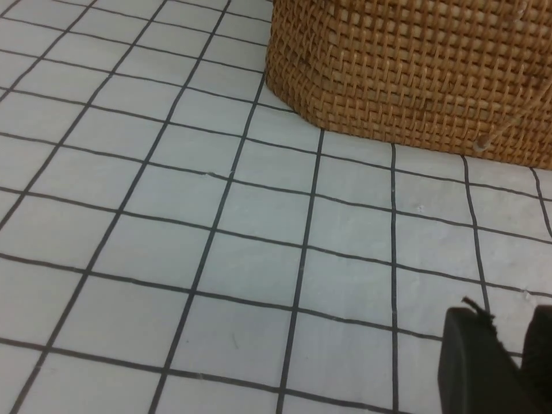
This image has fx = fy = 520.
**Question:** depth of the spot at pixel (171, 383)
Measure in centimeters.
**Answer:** 21.1 cm or so.

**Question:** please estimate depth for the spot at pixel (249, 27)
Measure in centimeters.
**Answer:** It's 42.5 cm away.

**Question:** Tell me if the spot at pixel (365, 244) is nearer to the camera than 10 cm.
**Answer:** No.

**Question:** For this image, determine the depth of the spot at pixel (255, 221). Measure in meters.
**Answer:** Close to 0.277 m.

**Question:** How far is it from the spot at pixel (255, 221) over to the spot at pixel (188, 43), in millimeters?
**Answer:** I'd say 184 mm.

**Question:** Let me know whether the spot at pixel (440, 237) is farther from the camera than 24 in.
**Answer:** No.

